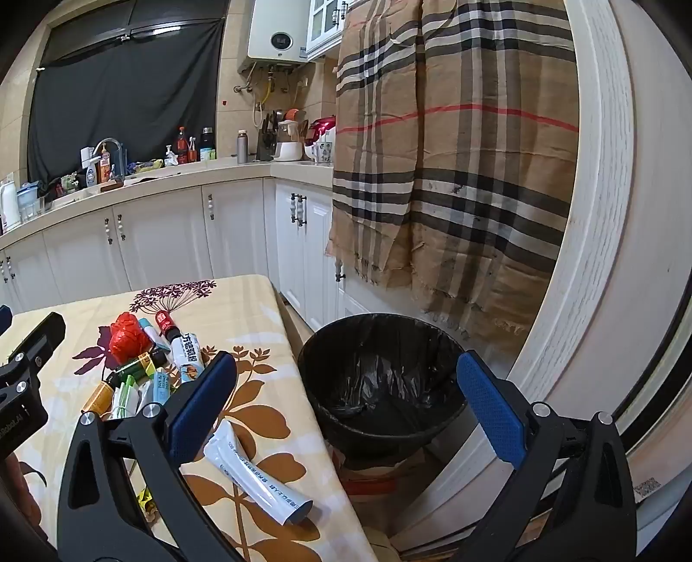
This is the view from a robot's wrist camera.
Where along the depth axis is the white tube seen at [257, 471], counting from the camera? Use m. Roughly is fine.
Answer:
The depth is 0.15 m.
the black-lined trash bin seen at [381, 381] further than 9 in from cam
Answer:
yes
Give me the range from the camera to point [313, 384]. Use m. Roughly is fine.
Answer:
Depth: 0.42 m.
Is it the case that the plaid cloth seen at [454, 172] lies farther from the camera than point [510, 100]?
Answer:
yes
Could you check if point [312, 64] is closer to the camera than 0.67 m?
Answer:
no
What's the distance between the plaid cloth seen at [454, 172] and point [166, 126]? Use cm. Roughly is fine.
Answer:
~171 cm
